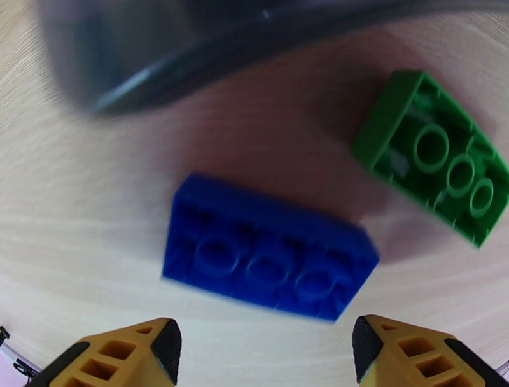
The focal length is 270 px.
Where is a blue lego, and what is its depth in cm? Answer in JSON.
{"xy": [242, 245], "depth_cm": 7.8}
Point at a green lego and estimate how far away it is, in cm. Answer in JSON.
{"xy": [423, 161], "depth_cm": 6.5}
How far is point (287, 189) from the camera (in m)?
0.091
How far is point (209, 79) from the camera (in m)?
0.076
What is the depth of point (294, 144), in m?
0.085
